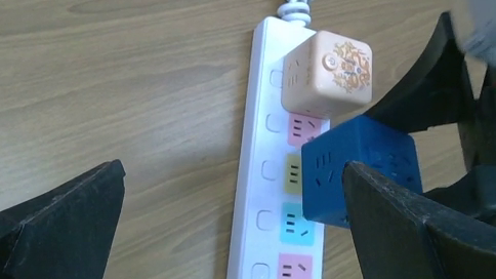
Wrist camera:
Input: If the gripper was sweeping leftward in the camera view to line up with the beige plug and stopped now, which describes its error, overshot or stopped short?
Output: Overshot
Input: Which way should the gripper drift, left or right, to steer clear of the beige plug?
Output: Left
